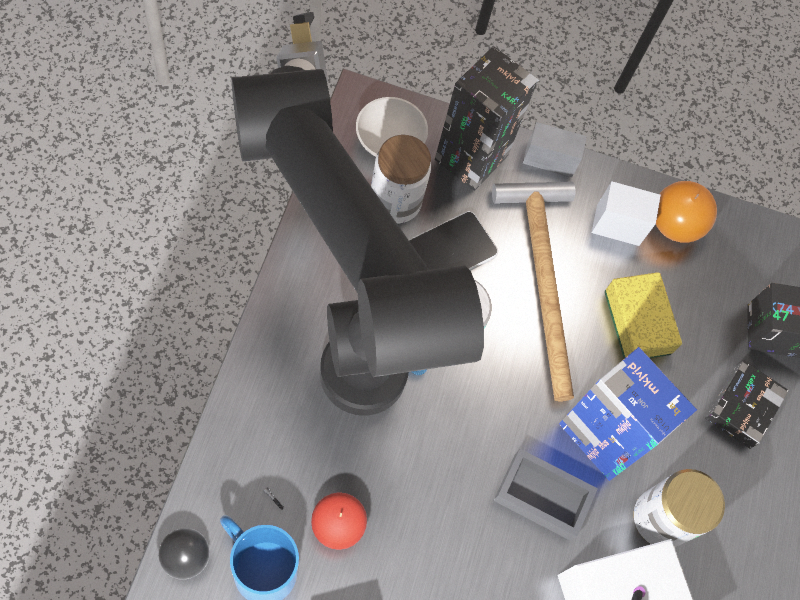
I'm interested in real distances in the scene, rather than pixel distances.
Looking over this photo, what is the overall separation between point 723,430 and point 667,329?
14.7cm

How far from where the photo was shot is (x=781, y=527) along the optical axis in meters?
1.28

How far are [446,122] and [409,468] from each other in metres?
0.45

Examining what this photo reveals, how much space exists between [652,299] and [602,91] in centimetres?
136.3

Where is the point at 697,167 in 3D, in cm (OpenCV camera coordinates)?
(72.9, -32.5, 252.9)

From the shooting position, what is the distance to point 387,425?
4.196 ft

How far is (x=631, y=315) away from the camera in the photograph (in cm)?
132.7

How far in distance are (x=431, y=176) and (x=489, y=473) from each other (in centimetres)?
41.7

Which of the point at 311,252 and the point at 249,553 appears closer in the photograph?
the point at 249,553

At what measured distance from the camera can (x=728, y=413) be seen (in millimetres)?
1302

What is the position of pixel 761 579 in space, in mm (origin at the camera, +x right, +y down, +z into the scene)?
(440, 340, 1255)

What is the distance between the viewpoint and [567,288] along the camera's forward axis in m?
1.38

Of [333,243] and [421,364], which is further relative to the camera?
[333,243]

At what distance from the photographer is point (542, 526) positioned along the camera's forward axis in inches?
49.27

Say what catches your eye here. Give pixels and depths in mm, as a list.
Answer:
- can (679, 508): 1165 mm
- hammer (544, 269): 1357 mm

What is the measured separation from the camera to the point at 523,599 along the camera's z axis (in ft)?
3.99

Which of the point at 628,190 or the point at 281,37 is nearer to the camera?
the point at 628,190

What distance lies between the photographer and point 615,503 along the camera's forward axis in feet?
4.17
